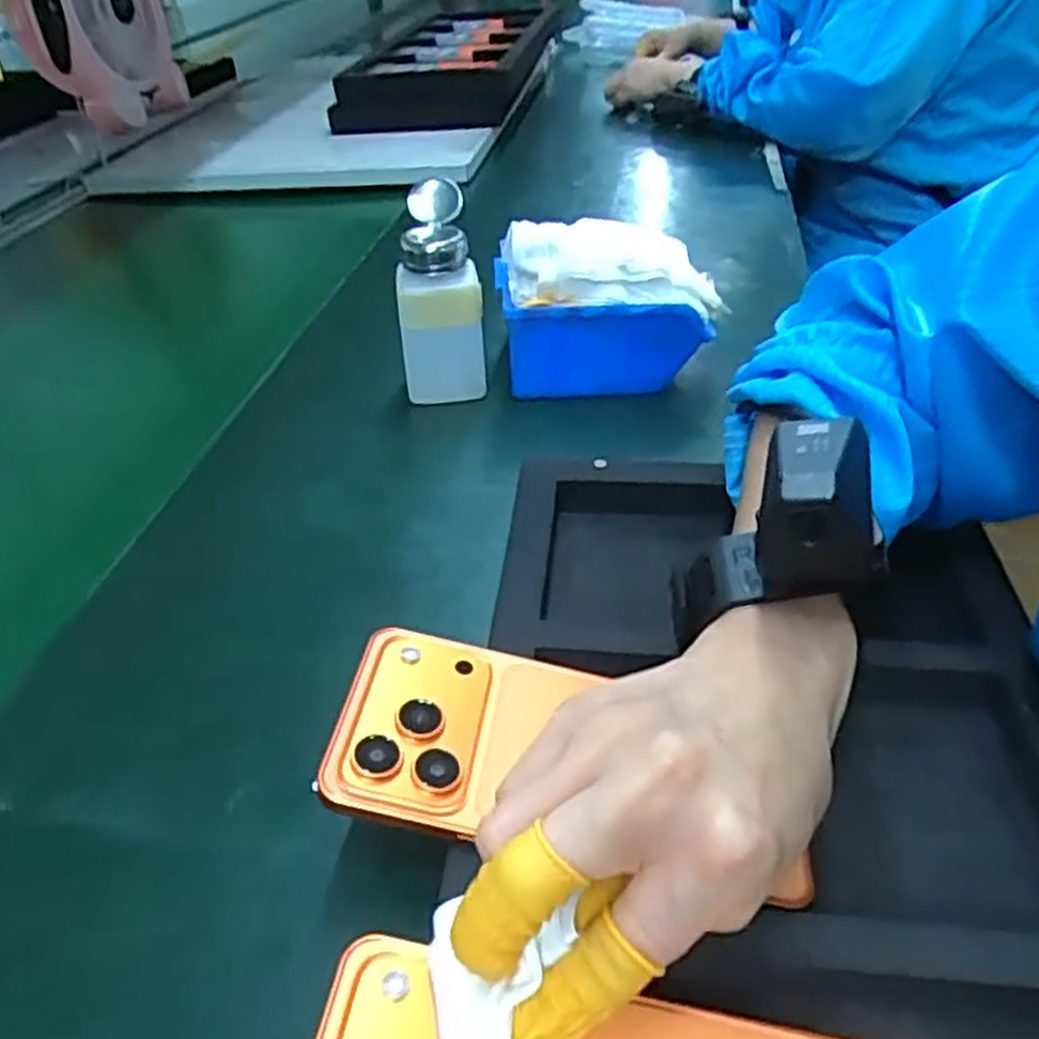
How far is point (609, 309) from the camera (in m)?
0.52
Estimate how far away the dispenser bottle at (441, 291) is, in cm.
53.9
